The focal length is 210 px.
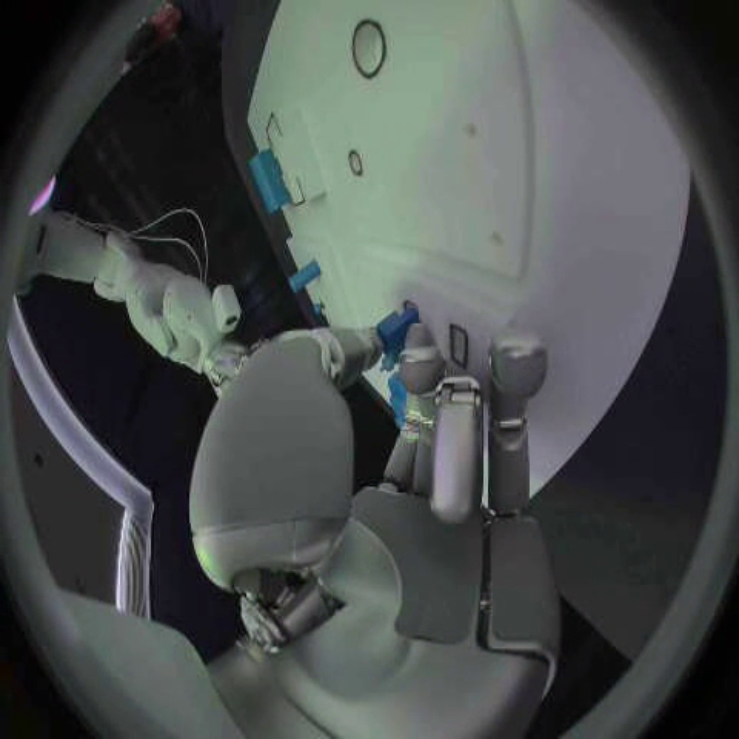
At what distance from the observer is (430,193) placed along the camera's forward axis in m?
0.079

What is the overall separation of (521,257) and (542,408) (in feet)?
0.219

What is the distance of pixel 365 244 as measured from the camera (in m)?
0.144

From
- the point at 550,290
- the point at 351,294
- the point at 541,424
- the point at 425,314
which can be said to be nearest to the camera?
the point at 550,290

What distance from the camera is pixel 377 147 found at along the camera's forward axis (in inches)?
3.27

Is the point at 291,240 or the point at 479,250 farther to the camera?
the point at 291,240

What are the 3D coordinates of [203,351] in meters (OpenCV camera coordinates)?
(-0.248, -0.022, 0.248)

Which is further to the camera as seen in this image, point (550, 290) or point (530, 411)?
point (530, 411)

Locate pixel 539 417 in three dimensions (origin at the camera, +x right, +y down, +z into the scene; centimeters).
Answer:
(9.3, 2.1, 9.5)

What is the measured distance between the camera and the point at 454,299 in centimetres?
10.6

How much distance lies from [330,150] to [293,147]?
0.133 feet

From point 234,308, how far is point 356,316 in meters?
0.185

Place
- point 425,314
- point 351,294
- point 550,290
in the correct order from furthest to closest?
point 351,294
point 425,314
point 550,290

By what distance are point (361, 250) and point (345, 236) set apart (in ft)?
0.066

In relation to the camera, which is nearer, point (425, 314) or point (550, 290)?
point (550, 290)

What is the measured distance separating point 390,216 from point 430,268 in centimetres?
3.3

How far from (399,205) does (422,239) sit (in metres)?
0.019

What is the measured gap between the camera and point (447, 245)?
88 millimetres

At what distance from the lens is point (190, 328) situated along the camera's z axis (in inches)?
8.84

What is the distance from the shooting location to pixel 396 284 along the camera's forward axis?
141 millimetres

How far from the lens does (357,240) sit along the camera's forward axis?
0.149m

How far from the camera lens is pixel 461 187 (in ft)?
0.218

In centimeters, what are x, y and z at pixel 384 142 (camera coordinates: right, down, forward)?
(0.5, -8.8, 7.9)
